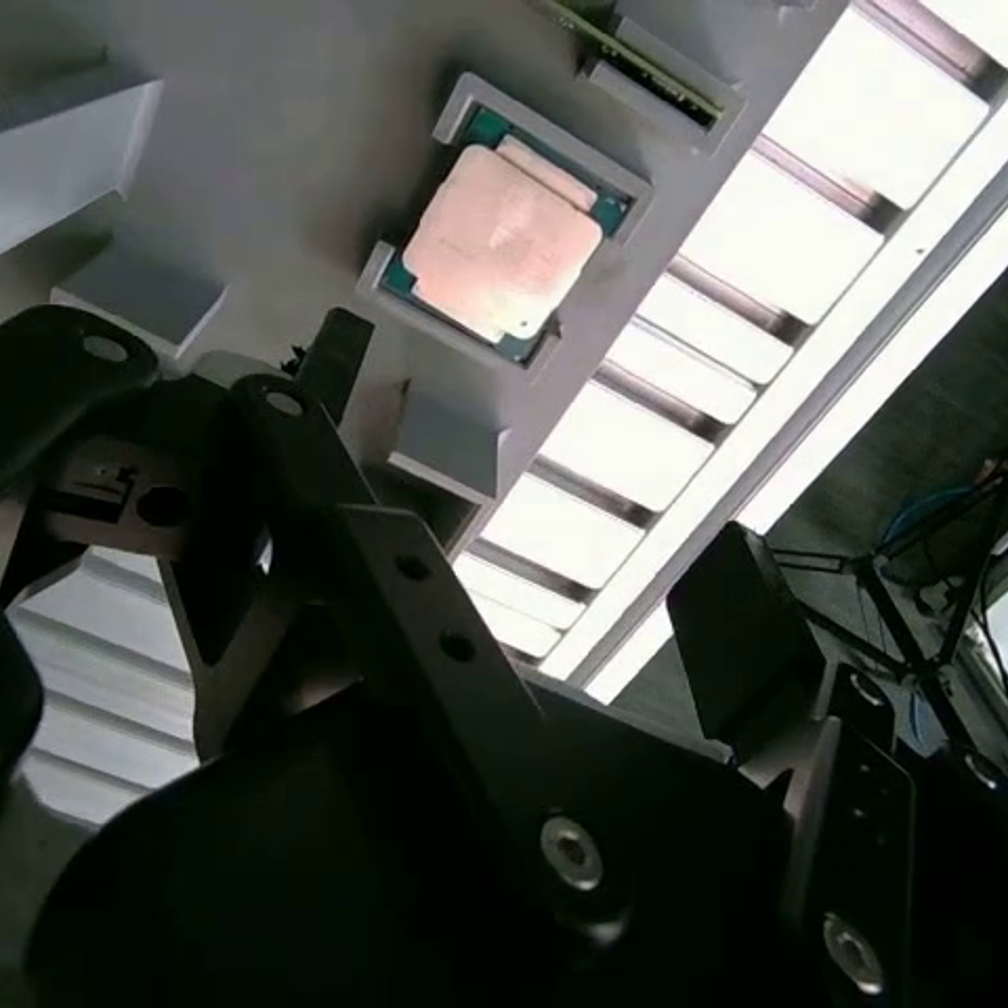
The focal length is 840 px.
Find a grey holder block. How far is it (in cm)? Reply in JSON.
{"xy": [131, 288], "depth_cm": 22.1}
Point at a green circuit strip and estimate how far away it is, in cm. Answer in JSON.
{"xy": [620, 53], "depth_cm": 18.3}
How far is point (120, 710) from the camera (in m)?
0.353
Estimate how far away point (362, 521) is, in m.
0.090
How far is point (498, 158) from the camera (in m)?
0.208
